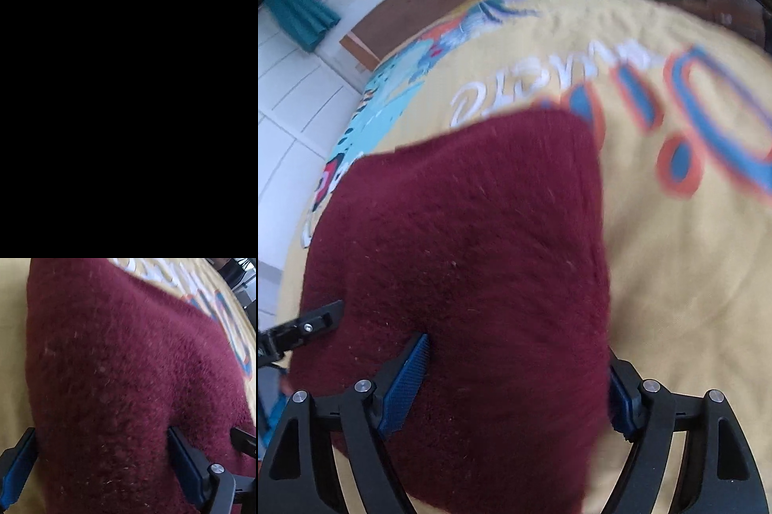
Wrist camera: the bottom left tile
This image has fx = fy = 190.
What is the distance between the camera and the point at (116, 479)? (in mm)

Roughly 81 mm.

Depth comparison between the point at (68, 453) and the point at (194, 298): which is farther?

The point at (194, 298).

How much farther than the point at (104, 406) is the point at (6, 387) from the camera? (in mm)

Roughly 32 mm.

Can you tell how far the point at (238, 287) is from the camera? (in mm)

Roughly 1468 mm.

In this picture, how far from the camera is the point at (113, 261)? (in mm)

Roughly 242 mm.

